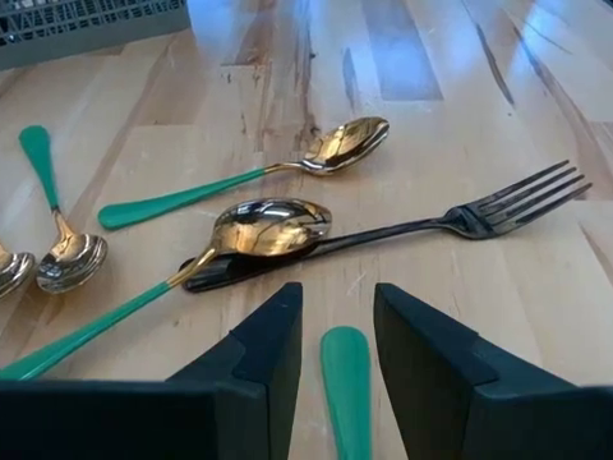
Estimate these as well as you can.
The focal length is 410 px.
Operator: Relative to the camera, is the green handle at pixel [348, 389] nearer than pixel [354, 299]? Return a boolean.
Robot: True
